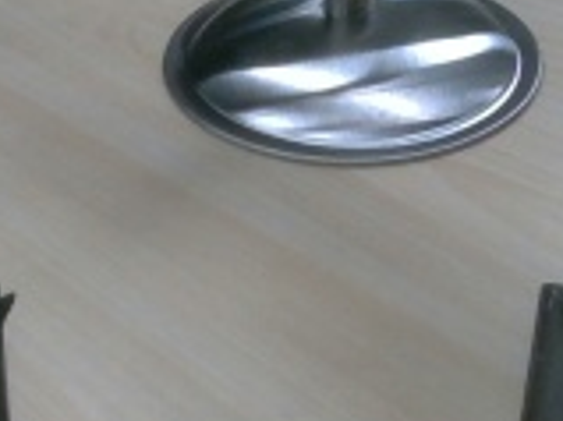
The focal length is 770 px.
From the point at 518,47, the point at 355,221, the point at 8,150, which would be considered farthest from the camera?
the point at 518,47

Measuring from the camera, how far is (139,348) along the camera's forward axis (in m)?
0.210

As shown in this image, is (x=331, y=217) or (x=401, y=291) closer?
(x=401, y=291)

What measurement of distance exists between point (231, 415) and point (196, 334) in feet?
0.097

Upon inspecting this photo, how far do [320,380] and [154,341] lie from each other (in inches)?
1.87

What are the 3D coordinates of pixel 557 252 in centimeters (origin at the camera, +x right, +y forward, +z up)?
(8.1, 23.8, -1.3)

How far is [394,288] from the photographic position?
8.95 inches

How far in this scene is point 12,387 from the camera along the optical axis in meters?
0.200

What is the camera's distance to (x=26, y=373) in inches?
7.99

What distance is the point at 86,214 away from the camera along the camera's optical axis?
0.830 feet

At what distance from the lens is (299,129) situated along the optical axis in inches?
11.01

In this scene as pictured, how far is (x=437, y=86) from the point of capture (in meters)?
0.297

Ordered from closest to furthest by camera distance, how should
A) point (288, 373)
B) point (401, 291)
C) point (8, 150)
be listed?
point (288, 373) → point (401, 291) → point (8, 150)

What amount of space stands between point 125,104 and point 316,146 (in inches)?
3.20

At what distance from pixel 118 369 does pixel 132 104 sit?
130 millimetres

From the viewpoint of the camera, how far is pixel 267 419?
193 millimetres

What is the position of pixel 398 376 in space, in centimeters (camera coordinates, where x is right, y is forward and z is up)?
(3.0, 20.3, -4.4)

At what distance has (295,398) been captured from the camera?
198 mm

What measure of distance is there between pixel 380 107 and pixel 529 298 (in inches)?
3.74

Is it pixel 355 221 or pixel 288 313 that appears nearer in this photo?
pixel 288 313

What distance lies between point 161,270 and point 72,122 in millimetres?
92

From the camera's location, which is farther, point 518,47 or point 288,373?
point 518,47

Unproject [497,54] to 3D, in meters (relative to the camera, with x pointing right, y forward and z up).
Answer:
(0.081, 0.312, 0.059)
